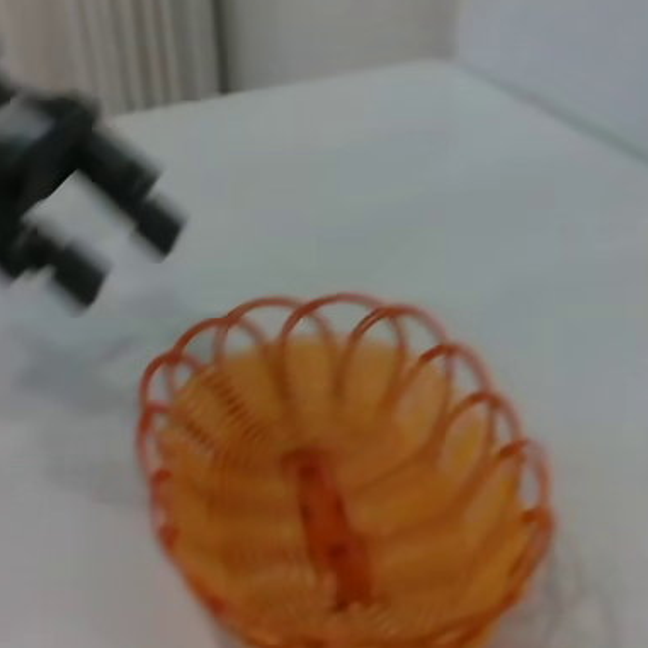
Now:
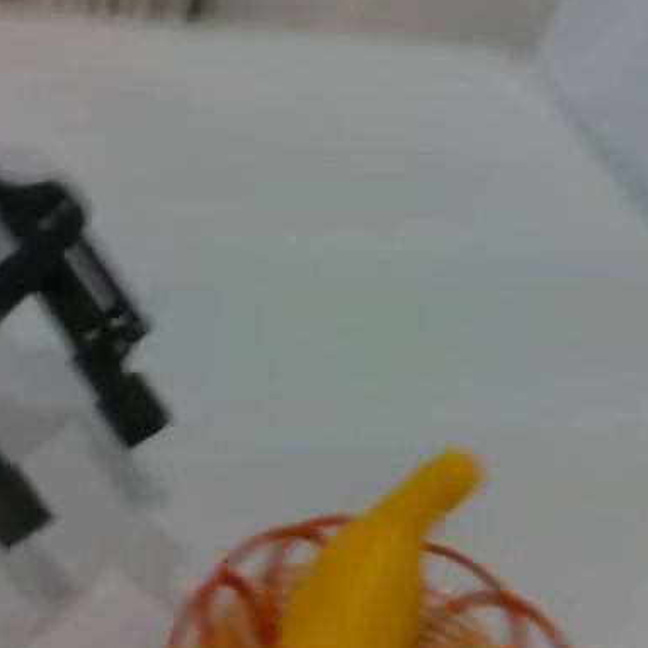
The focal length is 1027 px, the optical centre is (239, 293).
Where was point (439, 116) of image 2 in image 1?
[363, 122]
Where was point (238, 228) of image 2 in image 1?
[208, 219]
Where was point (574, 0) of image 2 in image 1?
[458, 20]
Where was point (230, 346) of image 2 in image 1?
[209, 282]
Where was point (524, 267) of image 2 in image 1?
[439, 190]
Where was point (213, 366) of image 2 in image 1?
[197, 295]
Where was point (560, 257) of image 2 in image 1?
[469, 178]
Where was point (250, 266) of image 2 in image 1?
[220, 237]
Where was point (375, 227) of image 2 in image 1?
[315, 195]
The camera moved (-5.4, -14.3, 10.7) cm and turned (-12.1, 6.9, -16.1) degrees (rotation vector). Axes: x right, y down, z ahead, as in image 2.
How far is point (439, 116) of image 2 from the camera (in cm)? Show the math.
Match in image 1: (363, 122)
Lens distortion: small
Corrected for the turn = (363, 122) rotated by (12.1, -6.9, 16.1) degrees = (319, -80)
Disparity in y = -80 - 116 = -196 px
Pixels from centre = -80 - 293 = -373 px
Depth = (focal length * move down - pixels from centre * move ahead) / disparity = (1027 * (-14.3) - (-373) * 10.7) / (-196) = (-14686.1 - (-3991.1)) / (-196) = -10695 / (-196) = 54.6 cm
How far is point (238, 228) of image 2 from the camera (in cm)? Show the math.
Match in image 1: (208, 219)
Lens distortion: small
Corrected for the turn = (208, 219) rotated by (12.1, -6.9, 16.1) degrees = (135, -29)
Disparity in y = -29 - 228 = -257 px
Pixels from centre = -29 - 293 = -322 px
Depth = (focal length * move down - pixels from centre * move ahead) / disparity = (1027 * (-14.3) - (-322) * 10.7) / (-257) = (-14686.1 - (-3445.4)) / (-257) = -11240.7 / (-257) = 43.7 cm
